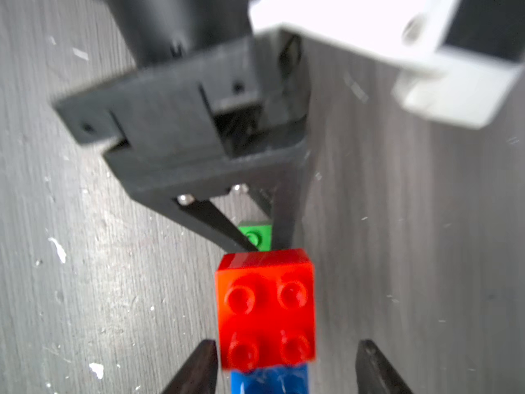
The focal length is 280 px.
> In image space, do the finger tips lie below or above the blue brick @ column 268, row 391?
above
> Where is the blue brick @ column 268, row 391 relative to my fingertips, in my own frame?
left 1.1 centimetres, then down 2.1 centimetres, then forward 0.0 centimetres
